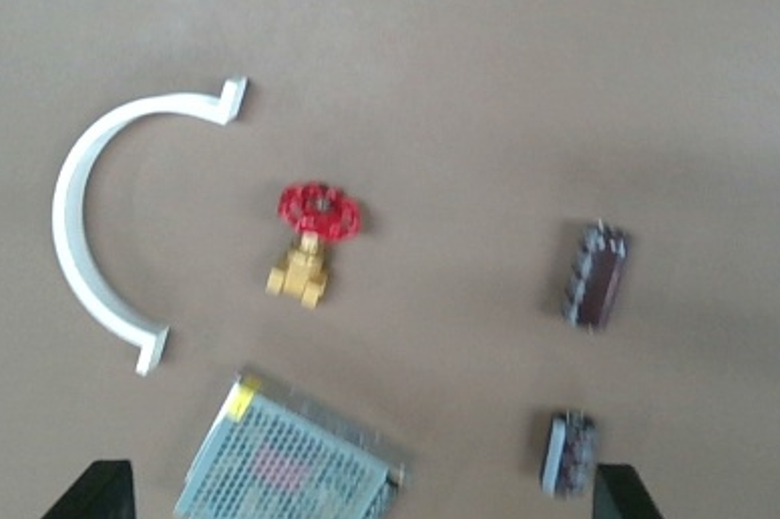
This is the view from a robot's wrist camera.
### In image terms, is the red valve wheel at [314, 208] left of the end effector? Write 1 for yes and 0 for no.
1

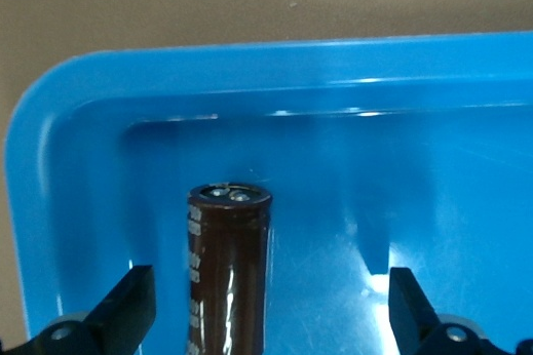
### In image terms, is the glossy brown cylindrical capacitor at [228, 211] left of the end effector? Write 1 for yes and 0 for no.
1

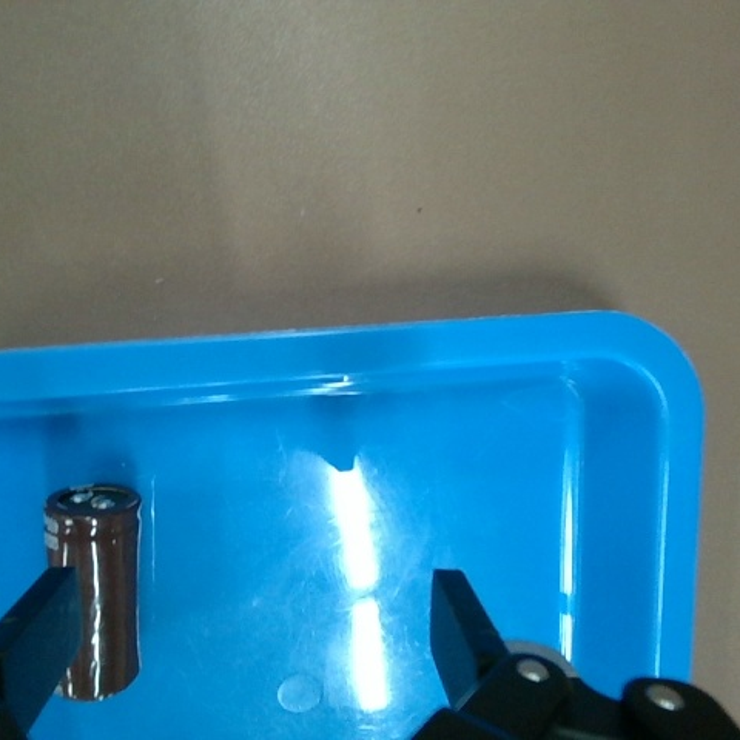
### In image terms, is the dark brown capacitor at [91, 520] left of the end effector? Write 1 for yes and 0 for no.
1

